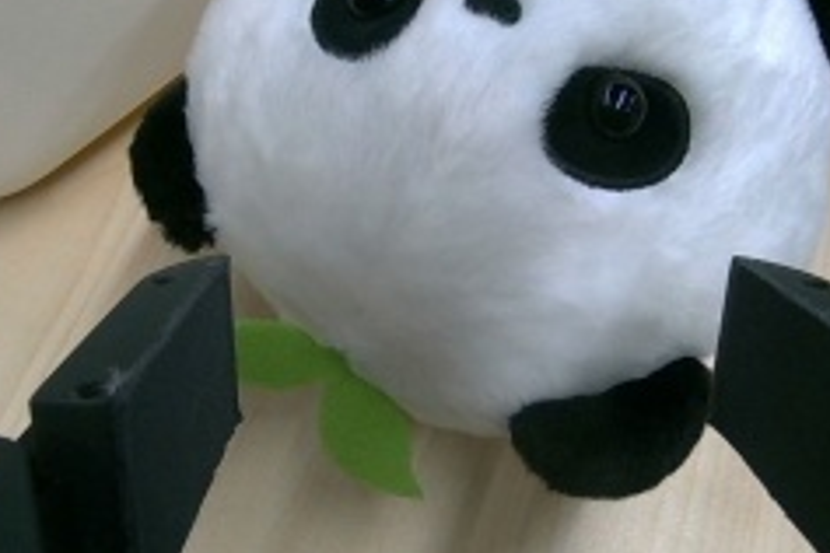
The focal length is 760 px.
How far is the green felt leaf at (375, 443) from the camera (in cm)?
18.9
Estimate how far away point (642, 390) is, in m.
0.140
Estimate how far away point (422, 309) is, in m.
0.136
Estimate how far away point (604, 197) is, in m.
0.127
